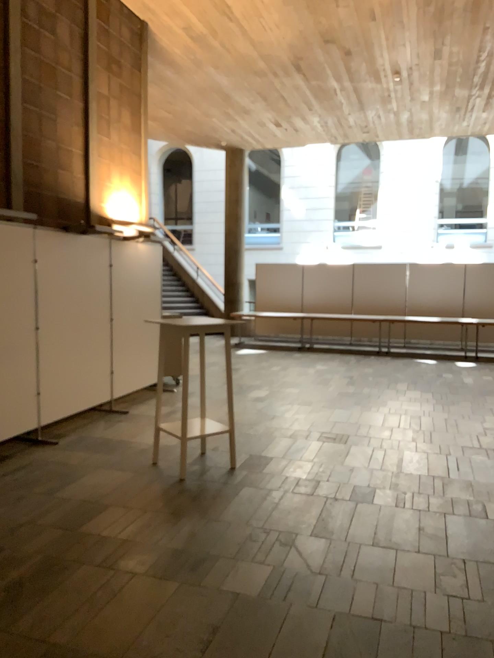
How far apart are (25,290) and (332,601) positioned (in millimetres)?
3581

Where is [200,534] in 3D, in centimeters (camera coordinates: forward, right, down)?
(321, -26, 124)

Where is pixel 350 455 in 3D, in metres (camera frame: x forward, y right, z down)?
(4.59, 0.86, 1.11)

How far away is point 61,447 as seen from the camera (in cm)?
472

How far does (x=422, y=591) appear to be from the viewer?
8.76 ft

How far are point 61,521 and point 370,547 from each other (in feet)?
6.03

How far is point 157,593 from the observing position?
8.61 ft

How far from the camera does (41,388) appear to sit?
197 inches

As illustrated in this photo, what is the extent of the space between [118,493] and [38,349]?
1775 millimetres

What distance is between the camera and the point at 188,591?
2648mm

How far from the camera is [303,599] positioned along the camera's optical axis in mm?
2594

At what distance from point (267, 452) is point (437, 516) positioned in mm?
1542

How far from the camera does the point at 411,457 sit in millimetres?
4535

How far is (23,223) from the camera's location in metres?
4.80

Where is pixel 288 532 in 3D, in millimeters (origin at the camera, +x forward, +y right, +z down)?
(3258, 249, 1241)

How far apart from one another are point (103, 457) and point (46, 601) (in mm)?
1950

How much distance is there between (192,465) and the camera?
14.4 feet
